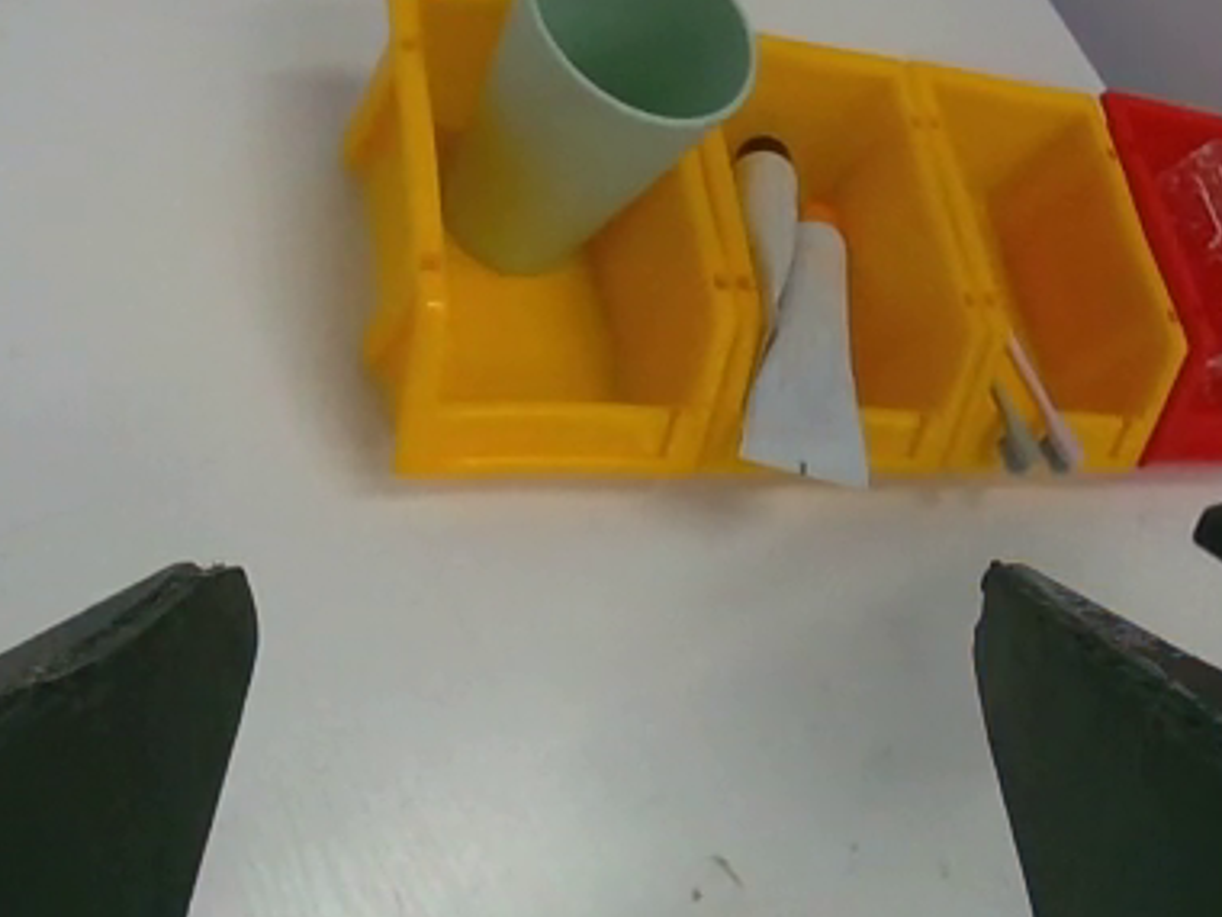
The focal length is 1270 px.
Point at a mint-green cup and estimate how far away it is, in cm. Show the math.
Position in the image: (625, 56)
Opposite edges: (506, 27), (658, 179)
Apparent span = sqrt((658 - 506)^2 + (179 - 27)^2) = 215 px
Physical span ≈ 7.5 cm
Depth = focal length * physical span / apparent span = 1270 * 7.5 / 215 = 44.3 cm
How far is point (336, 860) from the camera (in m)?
0.40
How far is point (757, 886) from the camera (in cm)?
46.2
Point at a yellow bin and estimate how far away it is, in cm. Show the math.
Position in the image: (1027, 156)
Opposite edges: (996, 77), (1136, 461)
Apparent span = sqrt((1136 - 996)^2 + (461 - 77)^2) = 409 px
Physical span ≈ 19.0 cm
Depth = focal length * physical span / apparent span = 1270 * 19.0 / 409 = 59.0 cm
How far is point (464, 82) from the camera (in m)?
0.48
